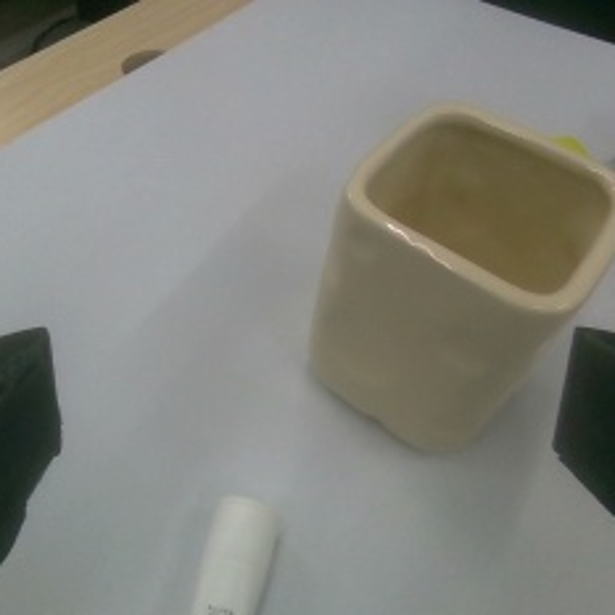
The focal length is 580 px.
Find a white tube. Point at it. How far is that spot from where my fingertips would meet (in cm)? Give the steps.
Where the fingertips would meet: at (297, 355), depth ≈ 11.4 cm
White tube: at (246, 523), depth ≈ 20.3 cm
Forward = object depth − fingertip depth = 20.3 − 11.4 = 8.9 cm
Right of the fingertips ≈ -1.0 cm
Down from the fingertips ≈ 6.6 cm
Total distance = √(forward² + right² + down²) = √(8.9² + (-1.0)² + 6.6²) = 11.1 cm
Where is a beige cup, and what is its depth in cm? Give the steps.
Pixel: (484, 217)
Opposite edges: (357, 406), (537, 136)
Apparent size = √((537 − 357)² + (406 − 136)²) = 324 px
Actual size ≈ 12.3 cm
Depth = focal length × actual size / apparent size = 580 × 12.3 / 324 = 22.0 cm
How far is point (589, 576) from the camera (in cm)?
22.0
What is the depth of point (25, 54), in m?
1.661
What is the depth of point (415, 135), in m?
0.208
